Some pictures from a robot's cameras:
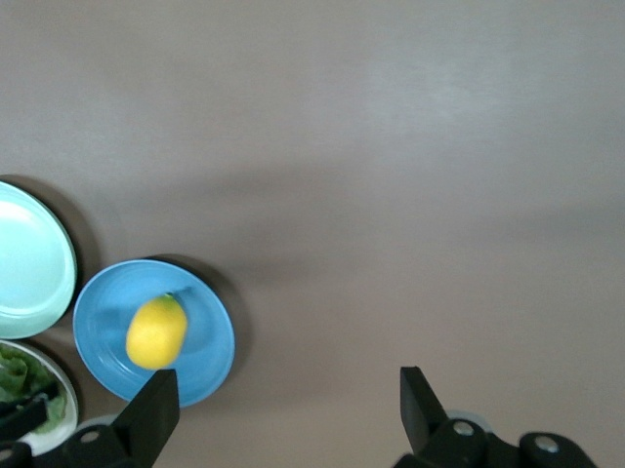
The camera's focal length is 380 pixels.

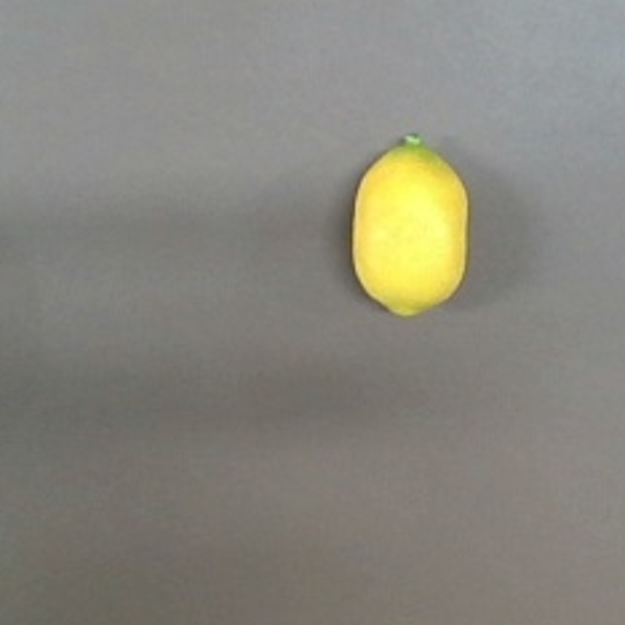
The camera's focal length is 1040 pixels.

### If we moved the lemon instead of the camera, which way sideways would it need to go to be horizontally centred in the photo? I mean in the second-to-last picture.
Right

